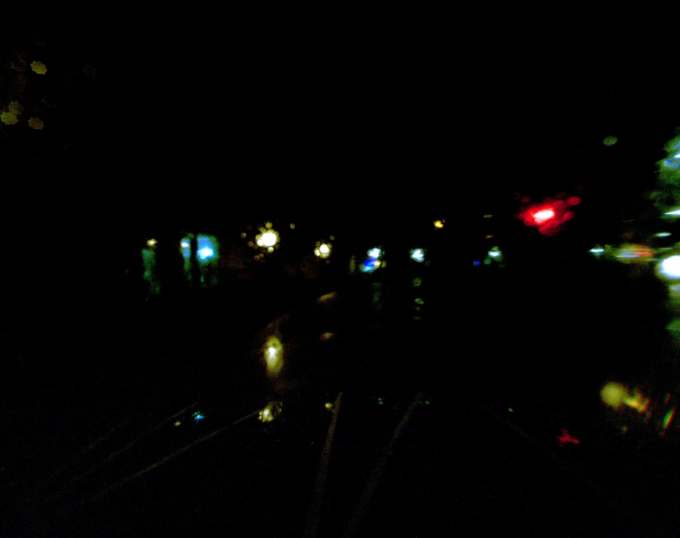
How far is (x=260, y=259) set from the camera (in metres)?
18.4

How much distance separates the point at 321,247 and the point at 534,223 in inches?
899

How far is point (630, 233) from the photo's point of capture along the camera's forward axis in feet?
153

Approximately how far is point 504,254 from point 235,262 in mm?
45603

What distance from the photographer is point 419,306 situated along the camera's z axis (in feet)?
33.3

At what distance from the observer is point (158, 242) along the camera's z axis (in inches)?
411

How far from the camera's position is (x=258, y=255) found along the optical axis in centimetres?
1836

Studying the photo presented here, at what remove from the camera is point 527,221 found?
5.65 metres

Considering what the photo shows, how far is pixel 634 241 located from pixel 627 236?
379 centimetres

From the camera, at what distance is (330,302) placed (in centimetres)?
1244

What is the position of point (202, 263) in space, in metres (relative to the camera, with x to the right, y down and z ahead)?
(-7.58, -0.42, 13.01)

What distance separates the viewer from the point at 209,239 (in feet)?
46.5

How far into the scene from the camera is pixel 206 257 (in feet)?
46.2

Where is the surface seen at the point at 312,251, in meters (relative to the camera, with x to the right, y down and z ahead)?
(-3.20, -2.18, 26.26)

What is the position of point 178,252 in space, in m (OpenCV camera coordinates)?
(-7.81, -0.94, 11.48)
